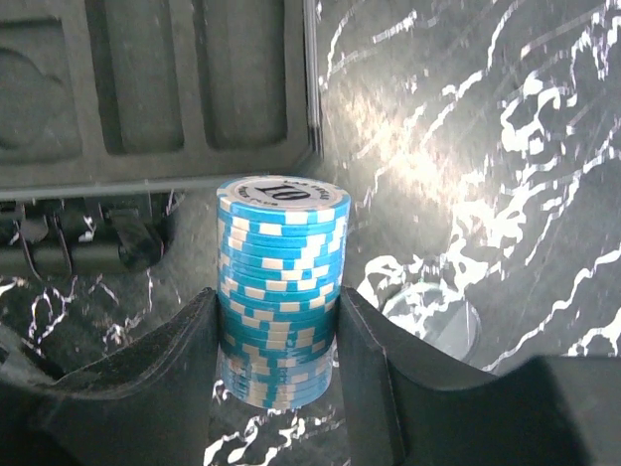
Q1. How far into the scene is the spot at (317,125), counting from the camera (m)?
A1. 0.208 m

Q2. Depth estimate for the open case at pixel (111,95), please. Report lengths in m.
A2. 0.215 m

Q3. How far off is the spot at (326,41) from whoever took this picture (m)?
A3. 0.249 m

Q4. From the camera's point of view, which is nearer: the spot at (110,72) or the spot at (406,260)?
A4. The spot at (110,72)

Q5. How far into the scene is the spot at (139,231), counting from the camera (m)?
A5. 0.237 m

